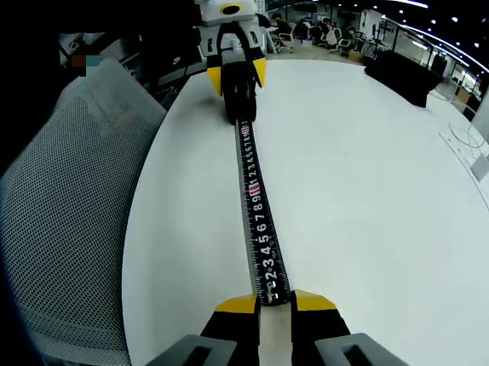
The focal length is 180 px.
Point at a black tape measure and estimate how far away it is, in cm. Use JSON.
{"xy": [267, 268], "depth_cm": 13.1}
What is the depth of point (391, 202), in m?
0.167
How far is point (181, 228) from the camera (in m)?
0.162
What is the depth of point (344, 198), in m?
0.171
